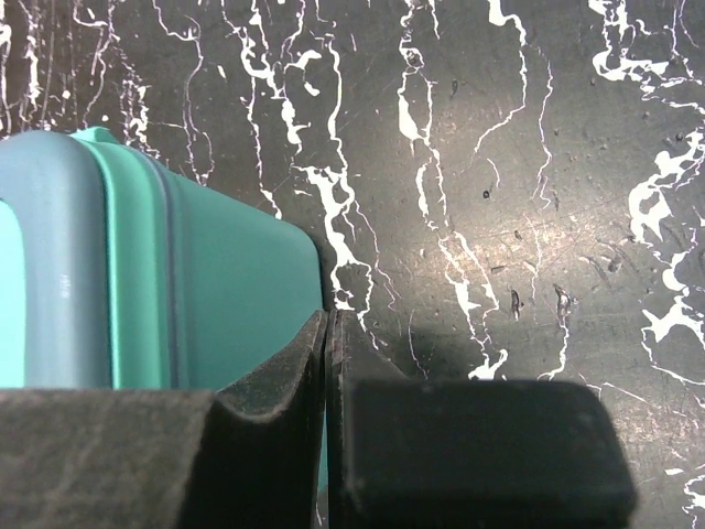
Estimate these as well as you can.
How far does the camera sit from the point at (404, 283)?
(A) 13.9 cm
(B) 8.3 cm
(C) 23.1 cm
(C) 23.1 cm

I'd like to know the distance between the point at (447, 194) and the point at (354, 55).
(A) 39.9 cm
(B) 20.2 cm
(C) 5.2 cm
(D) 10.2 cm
(D) 10.2 cm

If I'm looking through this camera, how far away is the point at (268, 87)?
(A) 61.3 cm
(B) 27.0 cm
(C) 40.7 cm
(B) 27.0 cm

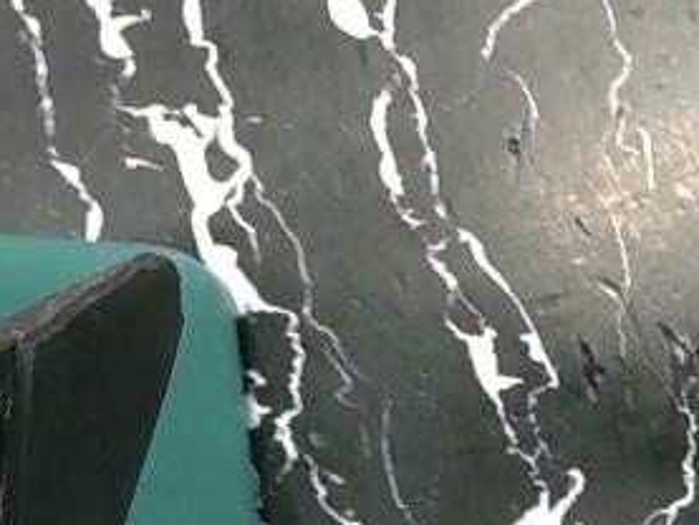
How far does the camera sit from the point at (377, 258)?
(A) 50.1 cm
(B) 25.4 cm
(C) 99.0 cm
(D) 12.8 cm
(B) 25.4 cm

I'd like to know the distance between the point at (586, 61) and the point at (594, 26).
0.9 cm

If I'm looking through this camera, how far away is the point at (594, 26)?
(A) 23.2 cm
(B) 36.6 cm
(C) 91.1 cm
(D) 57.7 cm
(A) 23.2 cm

